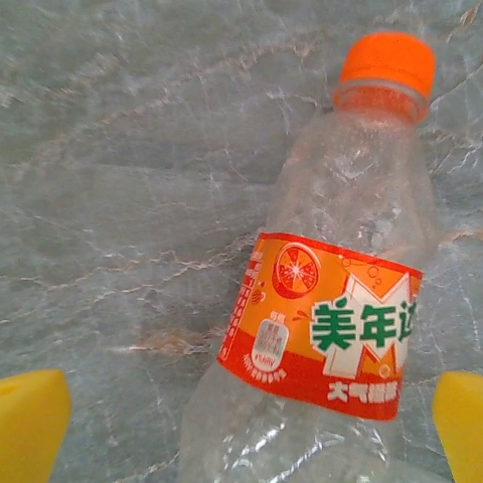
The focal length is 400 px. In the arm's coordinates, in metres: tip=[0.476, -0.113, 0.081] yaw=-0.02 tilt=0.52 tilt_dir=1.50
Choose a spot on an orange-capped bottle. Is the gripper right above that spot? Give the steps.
Orange-capped bottle: pixel (296, 403)
Where the gripper would land: (250, 378)
Offset right in the image ≈ 0.011 m
Offset up in the image ≈ -0.006 m
Image right, in the arm's axes = (cos(yaw), sin(yaw)) = (cos(-0.02), sin(-0.02)) = (1.000, -0.020)
Image up, in the arm's axes = (-sin(yaw), cos(yaw)) = (0.020, 1.000)
Move = offset right · image right + offset up · image up = 0.011 · (1.000, -0.020) + (-0.006) · (0.020, 1.000) = (0.011, -0.006) m
Goal = tip + move = (0.476, -0.113) + (0.011, -0.006) = (0.487, -0.119) m
Length of the move = √(0.011² + (-0.006)²) = 0.013 m
Lined up (within 0.02 m)? 0.013 < 0.02, so yes
